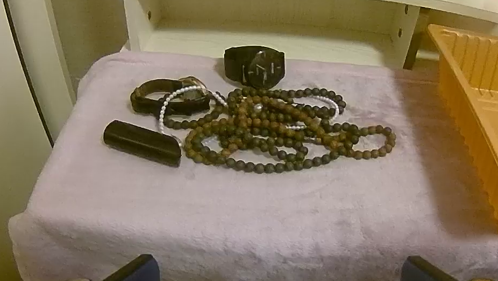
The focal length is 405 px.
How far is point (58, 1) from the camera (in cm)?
47.0
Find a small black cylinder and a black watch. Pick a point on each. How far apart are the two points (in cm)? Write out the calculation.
Small black cylinder: at (141, 142), depth ≈ 31.4 cm
Black watch: at (256, 68), depth ≈ 38.3 cm
Offset in the image plane ≈ 11.7 cm
Depth offset = 38.3 - 31.4 = 6.9 cm
Straight-line distance = sqrt(offset in the image plane^2 + depth offset^2) = sqrt(11.7^2 + 6.9^2) = 13.6 cm
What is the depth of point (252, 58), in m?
0.384
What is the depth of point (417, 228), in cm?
29.4
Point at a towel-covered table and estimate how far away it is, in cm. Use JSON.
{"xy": [264, 230], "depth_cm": 28.3}
